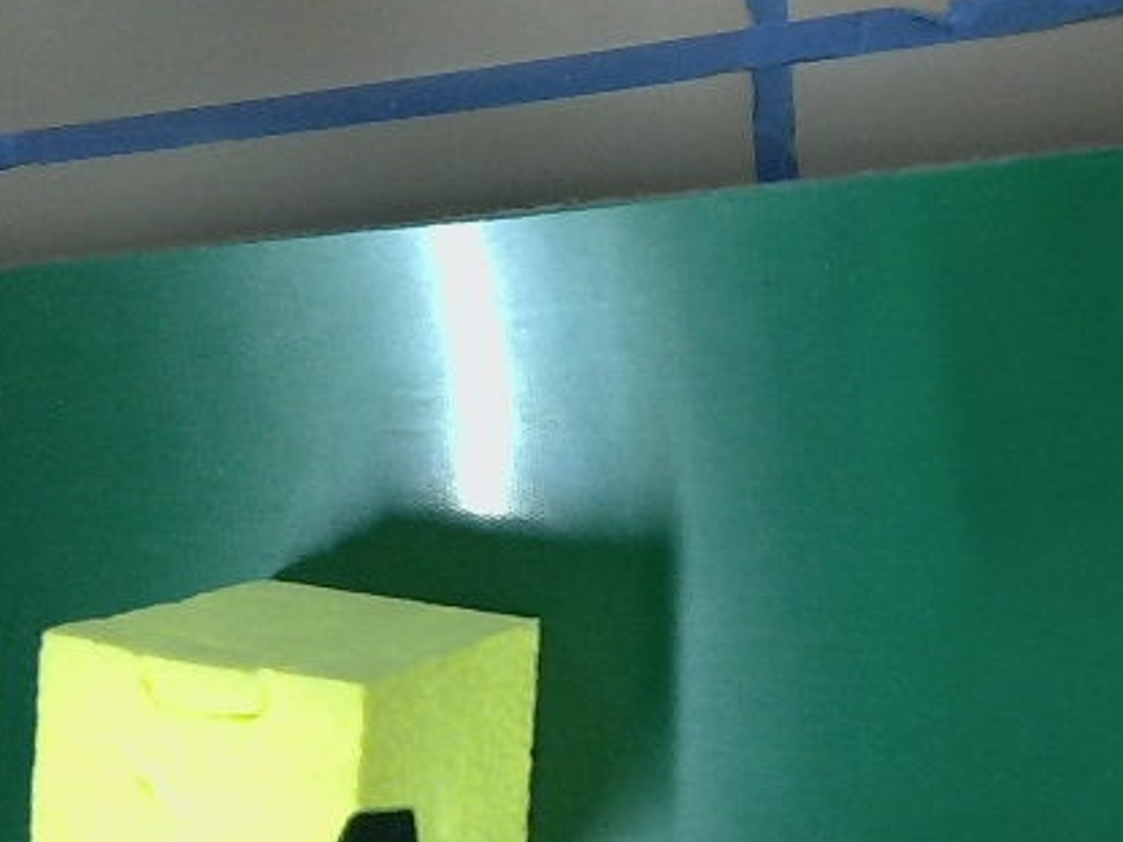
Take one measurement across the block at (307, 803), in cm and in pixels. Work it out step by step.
Actual span ≈ 8.6 cm
Opposite edges: (30, 789), (530, 816)
Span in the image = √((530 - 30)² + (816 - 789)²) = 501 px
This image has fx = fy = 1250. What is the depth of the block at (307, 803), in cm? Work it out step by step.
Depth = focal length · actual span / span in the image = 1250 · 8.6 / 501 = 21.5 cm
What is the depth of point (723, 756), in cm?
23.0
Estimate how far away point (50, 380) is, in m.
0.27
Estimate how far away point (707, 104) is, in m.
0.29
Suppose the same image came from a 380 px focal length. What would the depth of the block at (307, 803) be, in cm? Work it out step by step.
Depth = focal length · actual span / span in the image = 380 · 8.6 / 501 = 6.5 cm
